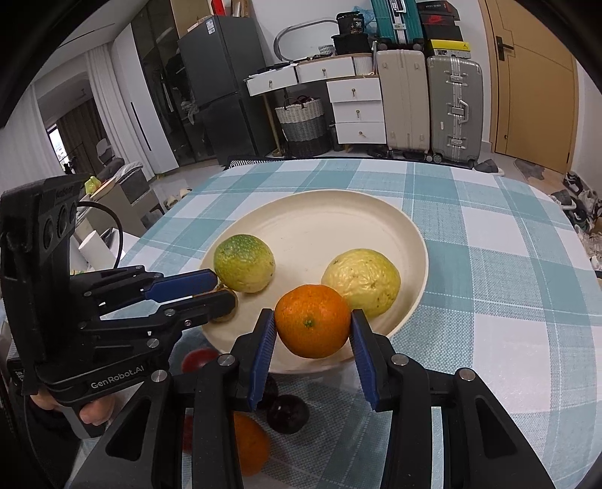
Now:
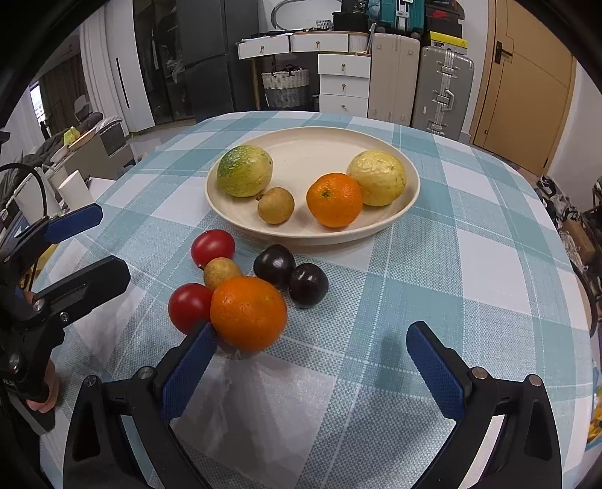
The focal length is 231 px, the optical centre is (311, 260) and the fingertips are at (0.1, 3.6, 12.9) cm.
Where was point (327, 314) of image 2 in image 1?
[308, 440]
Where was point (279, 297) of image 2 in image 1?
[261, 435]
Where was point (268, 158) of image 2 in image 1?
[262, 250]
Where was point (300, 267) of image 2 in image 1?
[280, 400]
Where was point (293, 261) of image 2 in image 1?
[277, 391]
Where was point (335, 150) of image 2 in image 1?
[336, 220]
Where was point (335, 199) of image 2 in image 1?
[315, 330]
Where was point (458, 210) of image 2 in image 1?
[479, 284]
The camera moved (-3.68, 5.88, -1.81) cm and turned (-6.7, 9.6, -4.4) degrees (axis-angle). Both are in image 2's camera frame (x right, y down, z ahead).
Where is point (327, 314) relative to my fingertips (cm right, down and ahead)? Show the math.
In image 1: (308, 440)
Lens distortion: too large to triangulate
Depth by eye ≈ 13.3 cm
Right of the camera = (x - centre x) · depth / focal length = (327 - 311) · 13.3 / 231 = 0.9 cm
Down from the camera = (y - centre y) · depth / focal length = (314 - 260) · 13.3 / 231 = 3.1 cm
From the fingertips = (right, down, depth) - fingertips = (0.9, 3.1, 13.3) - (0.1, 3.6, 12.9) = (0.8, -0.5, 0.4) cm
Between the fingers? yes
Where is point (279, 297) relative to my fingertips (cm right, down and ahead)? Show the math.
In image 1: (261, 435)
Lens distortion: too large to triangulate
Depth by eye ≈ 11.1 cm
Right of the camera = (x - centre x) · depth / focal length = (279 - 311) · 11.1 / 231 = -1.5 cm
Down from the camera = (y - centre y) · depth / focal length = (297 - 260) · 11.1 / 231 = 1.8 cm
From the fingertips = (right, down, depth) - fingertips = (-1.5, 1.8, 11.1) - (0.1, 3.6, 12.9) = (-1.6, -1.8, -1.8) cm
Between the fingers? no
